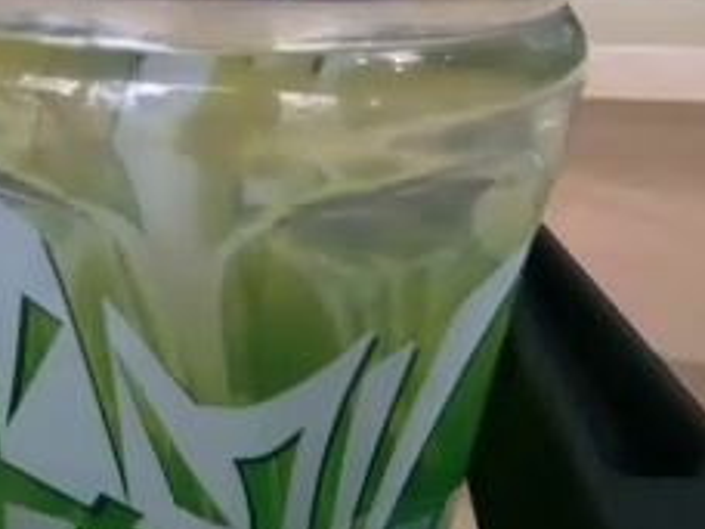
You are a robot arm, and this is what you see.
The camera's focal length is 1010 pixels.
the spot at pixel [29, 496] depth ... 85 mm.
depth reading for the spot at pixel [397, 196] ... 79 mm.
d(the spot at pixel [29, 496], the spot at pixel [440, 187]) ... 43 mm.
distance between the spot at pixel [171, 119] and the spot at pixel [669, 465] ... 52 mm.
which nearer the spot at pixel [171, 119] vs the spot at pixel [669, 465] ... The spot at pixel [171, 119].
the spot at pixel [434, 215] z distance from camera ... 81 mm.
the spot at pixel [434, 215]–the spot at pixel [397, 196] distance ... 4 mm.
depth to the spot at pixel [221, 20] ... 73 mm.
